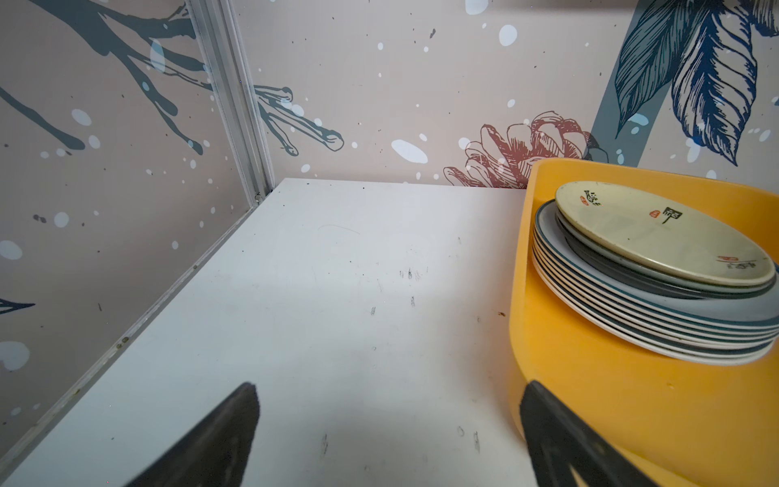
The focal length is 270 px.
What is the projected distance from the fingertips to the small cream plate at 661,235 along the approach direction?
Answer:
Moving straight along its axis, the tool tip reaches the level of the small cream plate at 661,235 after 16.8 centimeters.
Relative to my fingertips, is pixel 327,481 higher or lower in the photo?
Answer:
Pixel 327,481 is lower in the photo.
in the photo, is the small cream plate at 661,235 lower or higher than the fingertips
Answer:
The small cream plate at 661,235 is higher in the photo.
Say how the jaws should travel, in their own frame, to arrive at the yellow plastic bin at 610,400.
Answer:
The gripper-frame move from the fingertips to the yellow plastic bin at 610,400 is 15.9 centimeters right, 9.6 centimeters down and 6.2 centimeters forward.
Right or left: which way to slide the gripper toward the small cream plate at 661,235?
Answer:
The side of the gripper that the small cream plate at 661,235 is on is the right.
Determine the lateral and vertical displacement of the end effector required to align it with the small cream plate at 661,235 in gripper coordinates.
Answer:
To line the gripper up with the small cream plate at 661,235 in its own frame, it should move 26.3 centimeters right and 2.7 centimeters down.
